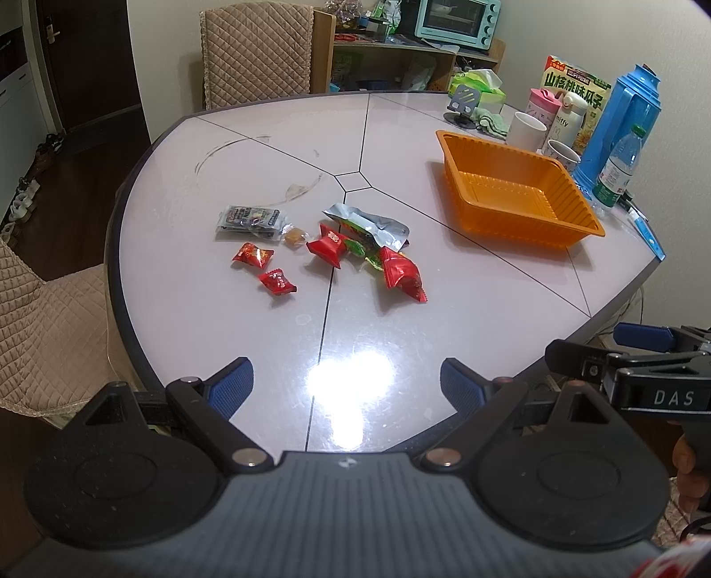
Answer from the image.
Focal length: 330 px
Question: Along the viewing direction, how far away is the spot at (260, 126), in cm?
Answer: 59.7 cm from the camera.

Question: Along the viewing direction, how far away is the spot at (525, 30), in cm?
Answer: 103.4 cm from the camera.

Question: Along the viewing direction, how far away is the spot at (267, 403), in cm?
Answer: 29.1 cm from the camera.

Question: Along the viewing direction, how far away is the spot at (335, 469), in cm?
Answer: 5.7 cm from the camera.

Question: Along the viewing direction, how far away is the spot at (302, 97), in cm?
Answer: 70.8 cm from the camera.

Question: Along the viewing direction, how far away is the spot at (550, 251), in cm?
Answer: 46.5 cm from the camera.

